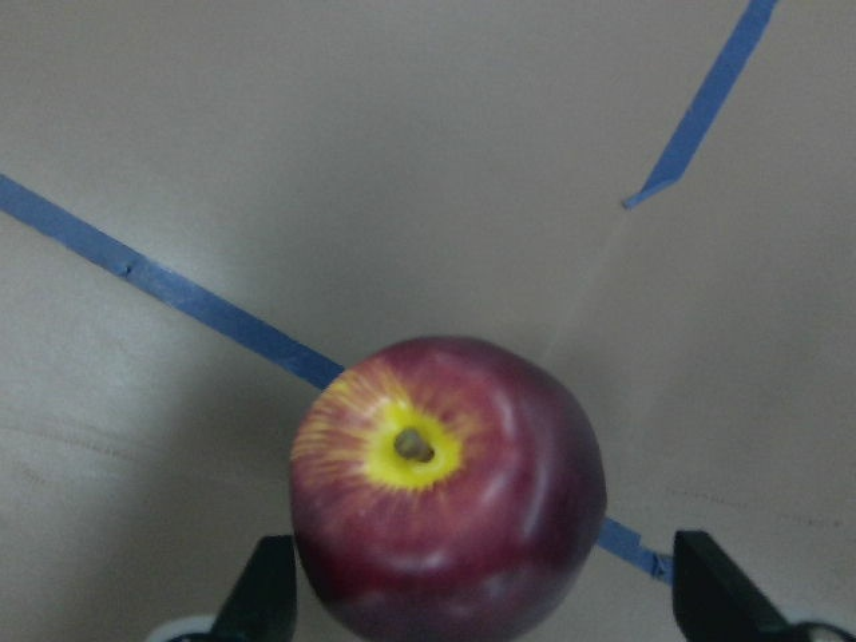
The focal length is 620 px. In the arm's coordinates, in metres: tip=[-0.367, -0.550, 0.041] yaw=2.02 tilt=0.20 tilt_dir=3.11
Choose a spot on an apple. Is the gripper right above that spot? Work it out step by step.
Apple: pixel (450, 491)
Spot straight below the gripper: (479, 545)
Error right in the picture ≈ -0.010 m
Error up in the picture ≈ 0.018 m
Picture right, in the arm's axes = (cos(yaw), sin(yaw)) = (cos(2.02), sin(2.02)) = (-0.434, 0.901)
Picture up, in the arm's axes = (-sin(yaw), cos(yaw)) = (-0.901, -0.434)
Move = error right · picture right + error up · picture up = -0.010 · (-0.434, 0.901) + 0.018 · (-0.901, -0.434) = (-0.012, -0.017) m
Goal = tip + move = (-0.367, -0.550) + (-0.012, -0.017) = (-0.379, -0.567) m
Length of the move = √((-0.012)² + (-0.017)²) = 0.021 m
Lined up (within 0.02 m)? 0.021 ≥ 0.02, so no
